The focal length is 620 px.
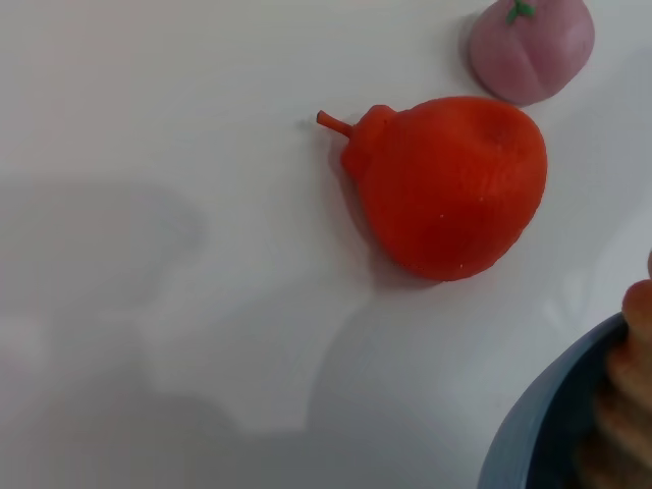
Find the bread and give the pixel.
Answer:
(632, 378)

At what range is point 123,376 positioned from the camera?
234mm

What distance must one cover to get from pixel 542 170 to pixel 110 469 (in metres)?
0.204

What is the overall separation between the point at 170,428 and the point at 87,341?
0.045 m

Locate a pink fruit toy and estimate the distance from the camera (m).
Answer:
(530,42), 0.328 m

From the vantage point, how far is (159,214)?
10.34 inches

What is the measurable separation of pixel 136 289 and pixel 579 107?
28.0 cm

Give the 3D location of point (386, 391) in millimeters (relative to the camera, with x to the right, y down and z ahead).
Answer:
(29, 62, 267)

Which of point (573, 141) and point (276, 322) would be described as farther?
point (573, 141)

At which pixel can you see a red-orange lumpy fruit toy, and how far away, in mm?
(448, 187), 248 mm

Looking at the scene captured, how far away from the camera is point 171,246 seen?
0.851 feet

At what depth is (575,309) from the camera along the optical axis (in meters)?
0.318

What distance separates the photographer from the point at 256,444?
241mm

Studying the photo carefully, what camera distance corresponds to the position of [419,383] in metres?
0.274

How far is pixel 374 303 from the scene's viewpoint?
0.922 ft

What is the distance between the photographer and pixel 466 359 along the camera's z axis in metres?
0.286

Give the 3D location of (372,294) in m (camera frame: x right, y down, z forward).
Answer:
(0.024, 0.022, 0.282)

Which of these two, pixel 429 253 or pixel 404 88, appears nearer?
pixel 429 253

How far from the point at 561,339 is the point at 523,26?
0.538ft
